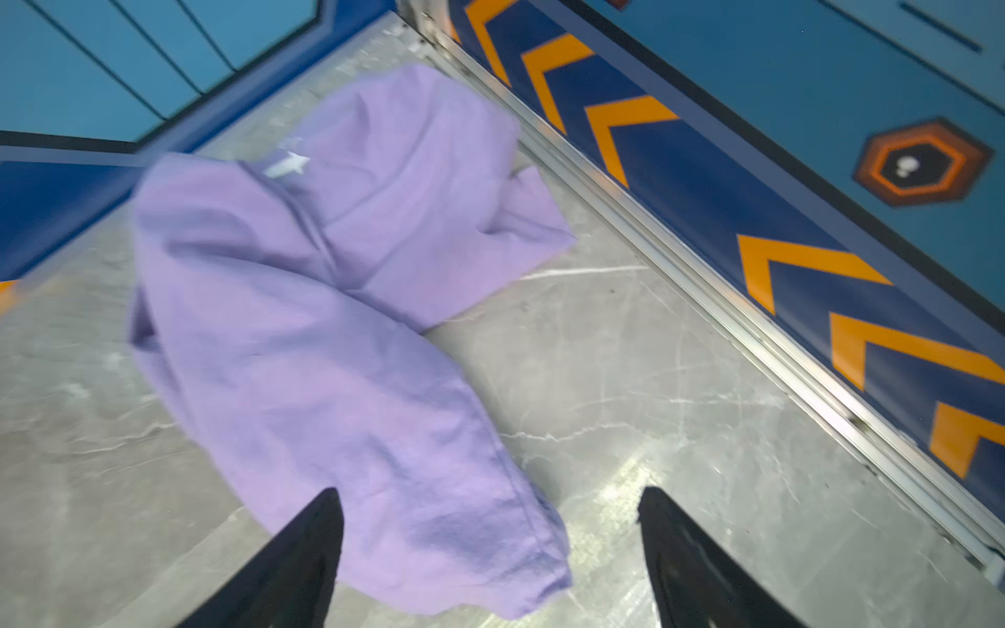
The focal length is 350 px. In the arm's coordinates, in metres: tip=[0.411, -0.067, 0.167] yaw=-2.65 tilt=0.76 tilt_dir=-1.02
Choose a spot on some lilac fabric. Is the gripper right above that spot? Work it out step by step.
Lilac fabric: at (326, 326)
Going straight down, the gripper lands at: (499, 455)
Error right in the picture: about -0.111 m
Error up in the picture: about 0.074 m
Picture right, in the arm's axes = (cos(yaw), sin(yaw)) = (cos(-2.65), sin(-2.65)) = (-0.882, -0.472)
Picture up, in the arm's axes = (-sin(yaw), cos(yaw)) = (0.472, -0.882)
Move = error right * picture right + error up * picture up = -0.111 * (-0.882, -0.472) + 0.074 * (0.472, -0.882) = (0.133, -0.013) m
New position = tip + move = (0.411, -0.067) + (0.133, -0.013) = (0.544, -0.080) m
Length of the move = sqrt(0.133^2 + (-0.013)^2) = 0.134 m
Lined up (within 0.02 m)? 0.134 >= 0.02, so no
